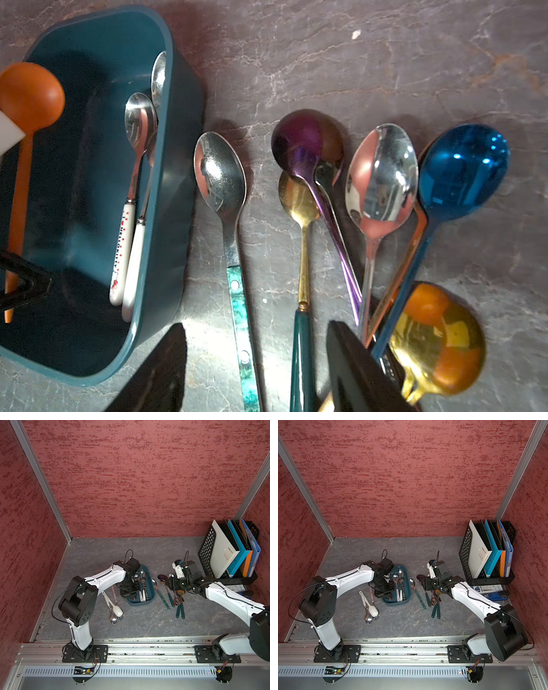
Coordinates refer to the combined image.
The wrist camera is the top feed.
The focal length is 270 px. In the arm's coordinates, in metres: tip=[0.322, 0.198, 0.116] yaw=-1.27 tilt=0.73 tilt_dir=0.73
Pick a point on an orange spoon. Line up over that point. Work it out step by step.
Orange spoon: at (29, 95)
Where the gripper would land: (306, 293)
Error right in the image ≈ -0.193 m
Error up in the image ≈ 0.134 m
Image right, in the arm's axes = (cos(yaw), sin(yaw)) = (cos(-1.27), sin(-1.27)) = (0.296, -0.955)
Image up, in the arm's axes = (-sin(yaw), cos(yaw)) = (0.955, 0.296)
Move = error right × image right + error up × image up = -0.193 × (0.296, -0.955) + 0.134 × (0.955, 0.296) = (0.071, 0.224) m
Target = tip + move = (0.322, 0.198) + (0.071, 0.224) = (0.393, 0.422) m
Length of the move = √(0.071² + 0.224²) = 0.235 m
Lined up before moving (within 0.02 m)? 0.235 ≥ 0.02, so no
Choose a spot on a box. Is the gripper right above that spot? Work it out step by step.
Box: at (176, 202)
Where the gripper would land: (306, 293)
Error right in the image ≈ -0.089 m
Error up in the image ≈ 0.059 m
Image right, in the arm's axes = (cos(yaw), sin(yaw)) = (cos(-1.27), sin(-1.27)) = (0.296, -0.955)
Image up, in the arm's axes = (-sin(yaw), cos(yaw)) = (0.955, 0.296)
Move = error right × image right + error up × image up = -0.089 × (0.296, -0.955) + 0.059 × (0.955, 0.296) = (0.030, 0.102) m
Target = tip + move = (0.322, 0.198) + (0.030, 0.102) = (0.352, 0.300) m
Length of the move = √(0.030² + 0.102²) = 0.106 m
Lined up (within 0.02 m)? 0.106 ≥ 0.02, so no
